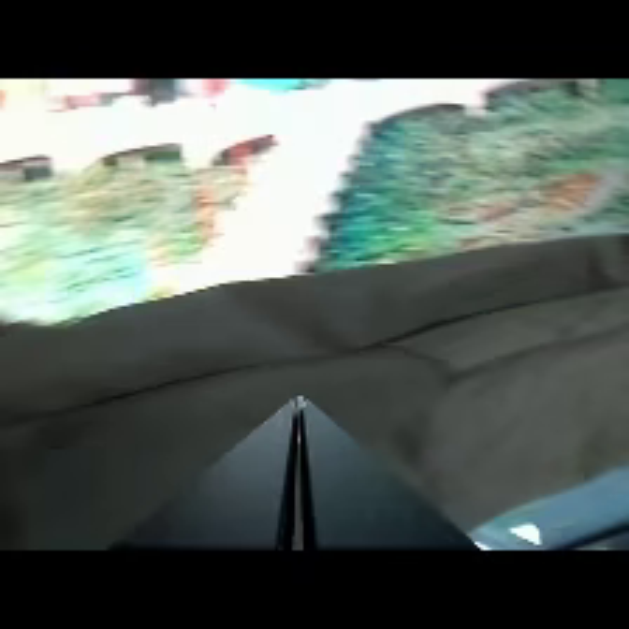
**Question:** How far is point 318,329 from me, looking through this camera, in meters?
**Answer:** 0.324 meters

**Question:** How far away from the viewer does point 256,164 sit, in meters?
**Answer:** 0.299 meters

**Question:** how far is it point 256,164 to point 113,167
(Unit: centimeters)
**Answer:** 6.2 centimeters

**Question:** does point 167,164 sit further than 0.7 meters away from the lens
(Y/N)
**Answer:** N

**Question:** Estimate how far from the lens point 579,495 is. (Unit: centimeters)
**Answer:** 39.1 centimeters

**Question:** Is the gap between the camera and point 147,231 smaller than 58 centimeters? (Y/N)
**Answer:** Y

